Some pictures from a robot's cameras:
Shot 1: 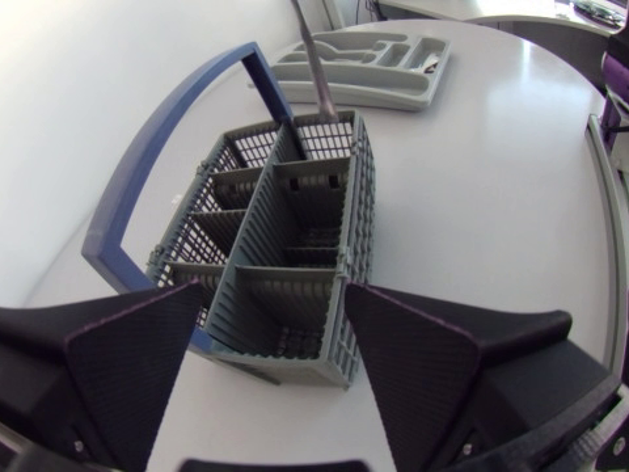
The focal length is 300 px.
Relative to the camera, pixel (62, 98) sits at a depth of 41.1 centimetres.
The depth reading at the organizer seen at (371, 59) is 49.7 centimetres.
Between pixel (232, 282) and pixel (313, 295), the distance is 5.7 centimetres.
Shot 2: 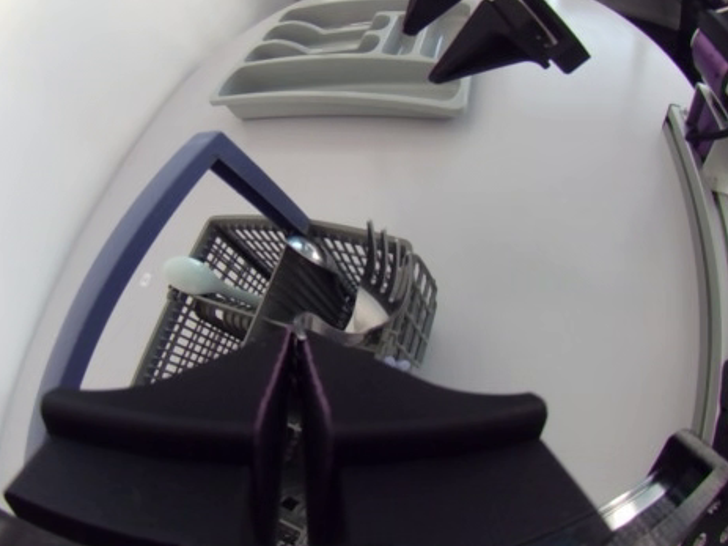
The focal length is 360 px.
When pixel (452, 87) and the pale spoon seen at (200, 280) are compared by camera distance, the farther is pixel (452, 87).
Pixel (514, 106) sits 35.8 centimetres from the camera.
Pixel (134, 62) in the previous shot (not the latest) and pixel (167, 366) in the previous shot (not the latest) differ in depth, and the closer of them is pixel (167, 366) in the previous shot (not the latest).
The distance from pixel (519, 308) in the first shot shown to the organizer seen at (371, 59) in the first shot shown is 49.6 centimetres.
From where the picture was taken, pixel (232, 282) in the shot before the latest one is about 19.9 centimetres away.
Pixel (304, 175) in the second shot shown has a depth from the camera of 39.5 centimetres.
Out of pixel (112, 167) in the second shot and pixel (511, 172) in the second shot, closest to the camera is pixel (511, 172) in the second shot.
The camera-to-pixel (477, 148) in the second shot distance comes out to 34.8 centimetres.
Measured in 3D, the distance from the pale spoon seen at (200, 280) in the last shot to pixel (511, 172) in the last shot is 29.7 centimetres.
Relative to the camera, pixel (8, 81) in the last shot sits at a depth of 29.5 centimetres.
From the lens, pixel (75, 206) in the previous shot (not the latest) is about 51.0 centimetres away.
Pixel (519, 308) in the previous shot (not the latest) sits 21.8 centimetres from the camera.
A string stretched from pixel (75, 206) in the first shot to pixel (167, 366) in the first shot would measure 66.5 centimetres.
